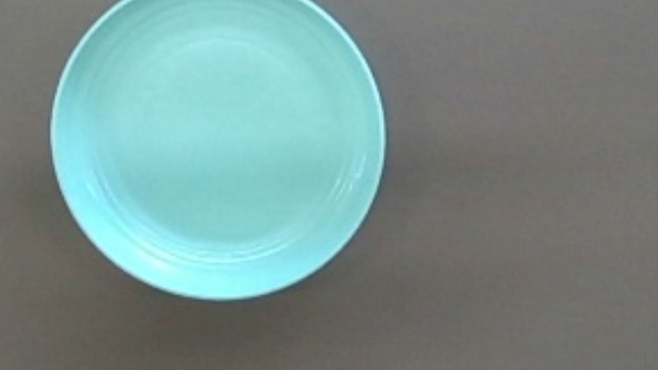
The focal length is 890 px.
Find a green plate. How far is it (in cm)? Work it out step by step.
Location: (215, 115)
Opposite edges: (51, 135), (382, 135)
Size in the image = 382 − 51 = 331 px
Physical size ≈ 19.6 cm
Depth = focal length × physical size ÷ size in the image = 890 × 19.6 ÷ 331 = 52.7 cm
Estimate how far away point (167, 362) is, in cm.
57.8
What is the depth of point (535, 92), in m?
0.54
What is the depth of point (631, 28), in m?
0.54
